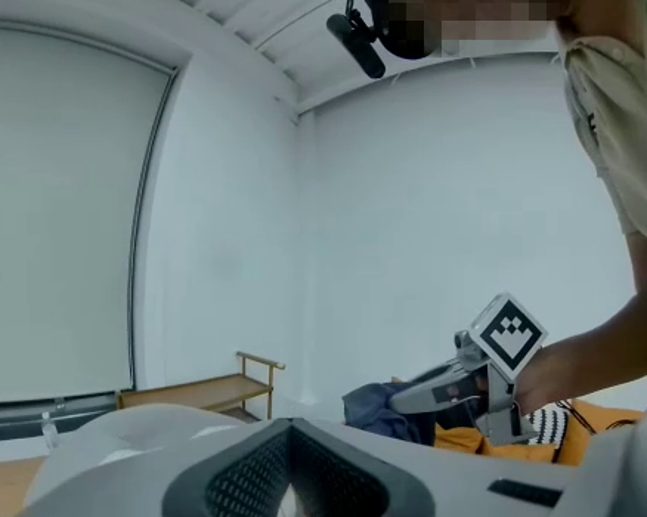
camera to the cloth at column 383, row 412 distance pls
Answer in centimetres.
23.5

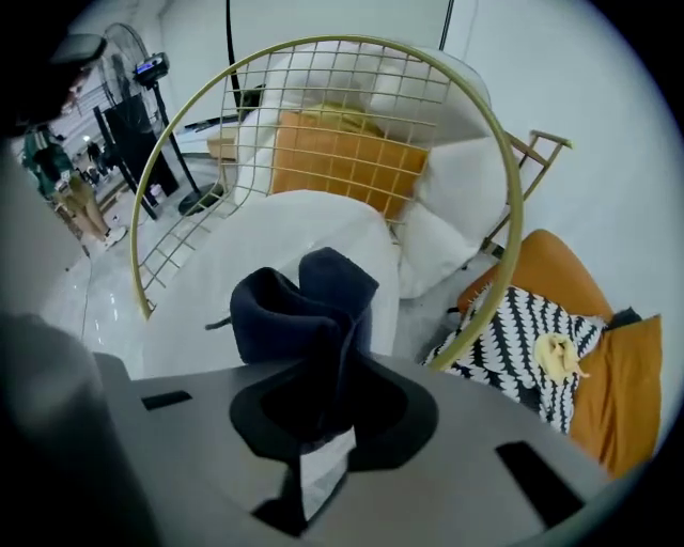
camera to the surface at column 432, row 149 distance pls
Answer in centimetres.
30.9

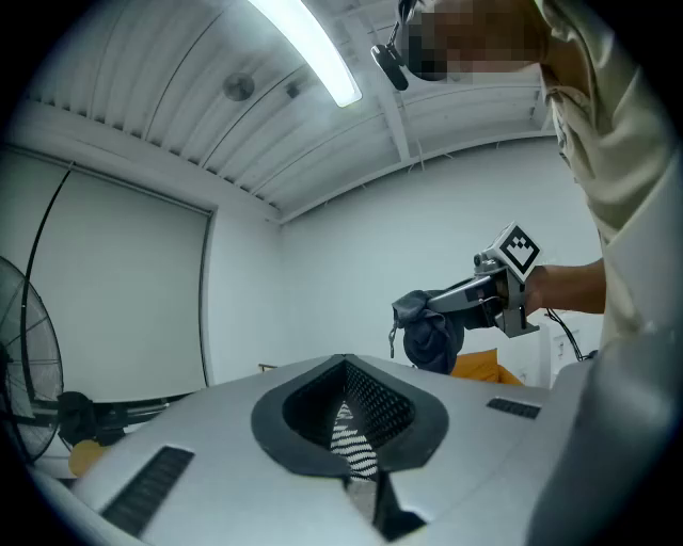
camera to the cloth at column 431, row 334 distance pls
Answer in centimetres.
22.4

